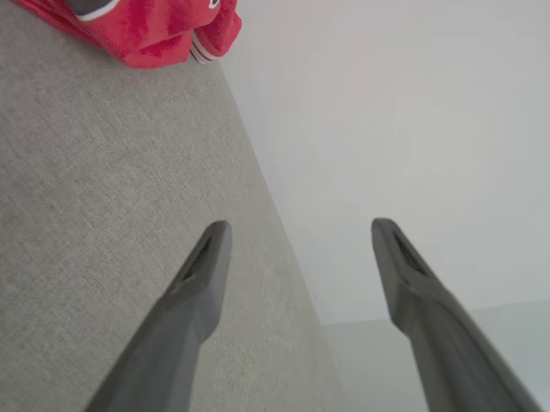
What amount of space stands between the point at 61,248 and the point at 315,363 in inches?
15.66

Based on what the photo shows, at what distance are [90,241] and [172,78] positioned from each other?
0.480 feet

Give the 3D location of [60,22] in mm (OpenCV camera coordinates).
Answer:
(-107, -92, 175)

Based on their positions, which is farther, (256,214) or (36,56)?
(256,214)

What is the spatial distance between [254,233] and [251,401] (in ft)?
0.48

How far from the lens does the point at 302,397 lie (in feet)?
1.34

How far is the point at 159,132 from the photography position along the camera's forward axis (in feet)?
0.81

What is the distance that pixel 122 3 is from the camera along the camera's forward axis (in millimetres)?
161

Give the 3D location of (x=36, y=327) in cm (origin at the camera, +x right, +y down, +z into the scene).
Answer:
(-9.7, 5.0, 15.4)

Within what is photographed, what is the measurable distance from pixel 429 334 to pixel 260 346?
11.14 inches

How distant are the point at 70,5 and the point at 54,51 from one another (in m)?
0.04

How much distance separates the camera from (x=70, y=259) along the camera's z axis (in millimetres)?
171

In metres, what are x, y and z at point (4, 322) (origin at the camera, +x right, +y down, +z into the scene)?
(-0.103, 0.044, 0.144)

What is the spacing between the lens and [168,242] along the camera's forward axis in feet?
0.77

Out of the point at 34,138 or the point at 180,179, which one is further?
the point at 180,179

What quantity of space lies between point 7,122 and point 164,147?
0.10m

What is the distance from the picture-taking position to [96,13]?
0.511 ft

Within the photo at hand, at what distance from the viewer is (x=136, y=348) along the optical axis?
0.07 metres

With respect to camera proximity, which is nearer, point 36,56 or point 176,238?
point 36,56

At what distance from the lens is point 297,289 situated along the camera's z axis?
464 millimetres

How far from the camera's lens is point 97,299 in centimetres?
18.1

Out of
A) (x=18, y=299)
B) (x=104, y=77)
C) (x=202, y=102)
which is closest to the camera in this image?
(x=18, y=299)

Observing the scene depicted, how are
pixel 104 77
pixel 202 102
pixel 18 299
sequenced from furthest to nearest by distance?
pixel 202 102
pixel 104 77
pixel 18 299
